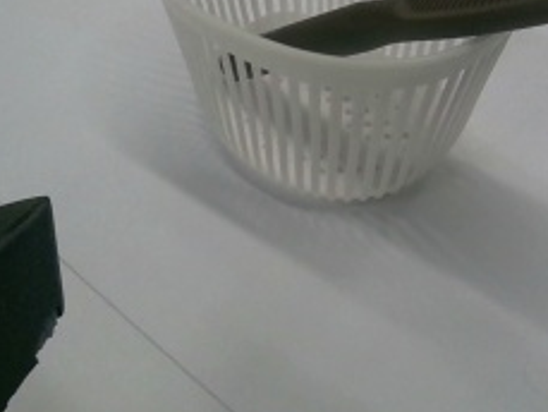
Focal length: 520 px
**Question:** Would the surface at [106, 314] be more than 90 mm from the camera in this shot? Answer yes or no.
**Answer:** Yes

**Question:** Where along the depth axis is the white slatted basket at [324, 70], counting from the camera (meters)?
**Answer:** Approximately 0.152 m.

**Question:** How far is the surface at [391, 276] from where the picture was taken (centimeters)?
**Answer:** Approximately 21.5 cm.

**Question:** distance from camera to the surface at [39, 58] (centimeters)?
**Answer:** Close to 29.5 cm.

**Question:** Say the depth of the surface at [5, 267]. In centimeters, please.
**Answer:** 7.3 cm, roughly.

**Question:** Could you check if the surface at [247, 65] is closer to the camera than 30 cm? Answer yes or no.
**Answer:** Yes

